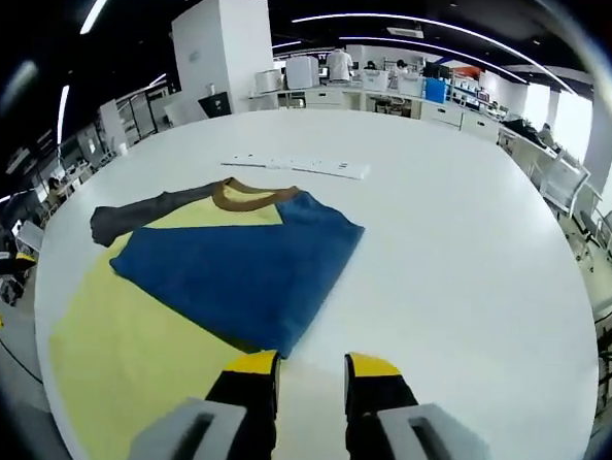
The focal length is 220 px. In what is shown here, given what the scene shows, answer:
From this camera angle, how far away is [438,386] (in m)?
0.100

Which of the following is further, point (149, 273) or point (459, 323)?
point (149, 273)

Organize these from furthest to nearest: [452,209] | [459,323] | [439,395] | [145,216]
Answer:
[145,216], [452,209], [459,323], [439,395]

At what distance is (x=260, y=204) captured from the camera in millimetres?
270

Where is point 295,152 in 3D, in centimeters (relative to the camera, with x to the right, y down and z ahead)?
(-2.2, -15.8, 42.0)

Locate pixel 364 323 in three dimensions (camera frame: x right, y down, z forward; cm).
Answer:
(4.4, 6.9, 14.8)

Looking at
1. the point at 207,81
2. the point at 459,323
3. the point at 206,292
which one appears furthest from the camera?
the point at 207,81

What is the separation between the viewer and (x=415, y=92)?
159.0 cm

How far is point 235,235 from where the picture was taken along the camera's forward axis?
230 millimetres

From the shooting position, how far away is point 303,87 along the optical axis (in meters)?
1.935

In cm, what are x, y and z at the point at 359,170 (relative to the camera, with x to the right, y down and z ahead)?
(8.5, -9.7, 33.5)

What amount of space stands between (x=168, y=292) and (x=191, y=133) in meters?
0.903

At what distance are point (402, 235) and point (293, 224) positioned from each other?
11.9 centimetres

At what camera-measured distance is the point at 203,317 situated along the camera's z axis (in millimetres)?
156

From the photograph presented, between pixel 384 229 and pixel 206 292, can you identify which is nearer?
pixel 206 292

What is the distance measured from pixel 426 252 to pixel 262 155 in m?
0.357

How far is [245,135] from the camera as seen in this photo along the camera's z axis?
581 millimetres

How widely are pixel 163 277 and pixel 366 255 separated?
8.29 inches

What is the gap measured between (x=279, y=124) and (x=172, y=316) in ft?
2.082

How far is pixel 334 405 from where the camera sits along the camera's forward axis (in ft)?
0.339

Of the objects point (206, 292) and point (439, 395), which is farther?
point (206, 292)

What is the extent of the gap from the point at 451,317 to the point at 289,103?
3614 mm

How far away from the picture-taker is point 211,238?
0.230 metres
